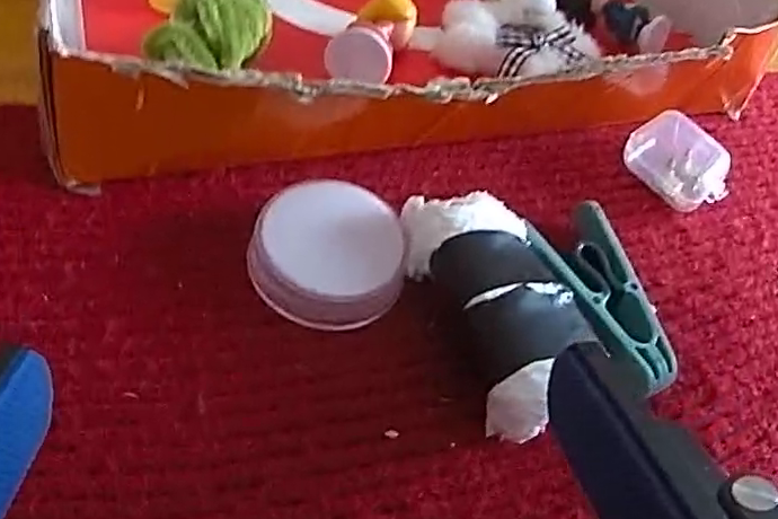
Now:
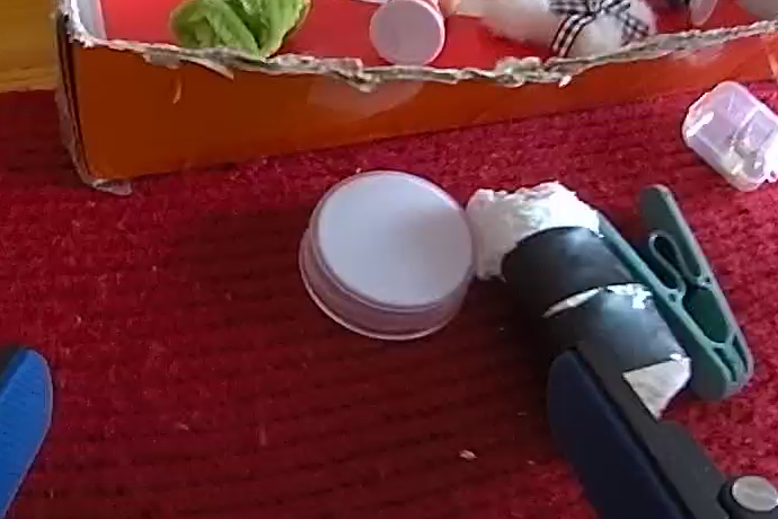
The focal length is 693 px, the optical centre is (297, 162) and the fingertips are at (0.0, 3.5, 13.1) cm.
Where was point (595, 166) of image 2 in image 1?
[534, 185]
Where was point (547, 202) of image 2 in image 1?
[472, 208]
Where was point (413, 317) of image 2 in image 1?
[346, 308]
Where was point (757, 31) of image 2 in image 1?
[687, 56]
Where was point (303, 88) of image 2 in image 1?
[251, 100]
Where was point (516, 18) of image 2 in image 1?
[464, 51]
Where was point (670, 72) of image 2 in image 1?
[610, 100]
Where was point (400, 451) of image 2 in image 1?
[328, 428]
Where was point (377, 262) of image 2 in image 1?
[315, 259]
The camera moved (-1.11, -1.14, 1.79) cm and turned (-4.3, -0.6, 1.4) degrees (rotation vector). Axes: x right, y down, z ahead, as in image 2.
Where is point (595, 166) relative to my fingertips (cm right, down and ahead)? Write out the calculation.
In image 1: (534, 185)
Lens distortion: too large to triangulate
Depth by eye ≈ 19.0 cm
Right of the camera ≈ 8.7 cm
Down from the camera ≈ 0.1 cm
Offset = (right, down, depth) - fingertips = (8.7, 0.1, 19.0) - (0.0, 3.5, 13.1) = (8.7, -3.4, 5.9) cm
Between the fingers? no
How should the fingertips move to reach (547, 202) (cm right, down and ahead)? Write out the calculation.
In image 1: (472, 208)
Lens distortion: too large to triangulate
Depth by eye ≈ 14.7 cm
Right of the camera ≈ 5.6 cm
Down from the camera ≈ 0.9 cm
Offset = (right, down, depth) - fingertips = (5.6, 0.9, 14.7) - (0.0, 3.5, 13.1) = (5.6, -2.6, 1.6) cm
Between the fingers? no
